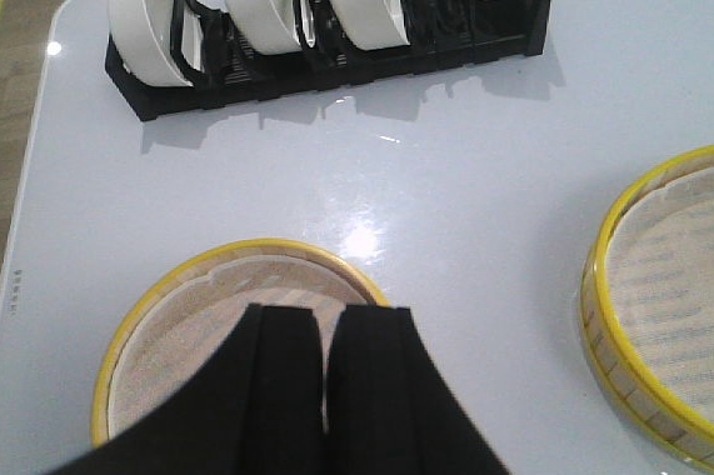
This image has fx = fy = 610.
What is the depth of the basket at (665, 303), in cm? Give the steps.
Physical size ≈ 18.1 cm
Edge pixels: (653, 169), (653, 439)
Size in pixels = 439 − 169 = 270 px
Distance from the camera = focal length × physical size / size in pixels = 610 × 18.1 / 270 = 40.9 cm
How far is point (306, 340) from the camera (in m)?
0.10
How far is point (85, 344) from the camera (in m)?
0.52
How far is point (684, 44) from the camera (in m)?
0.56
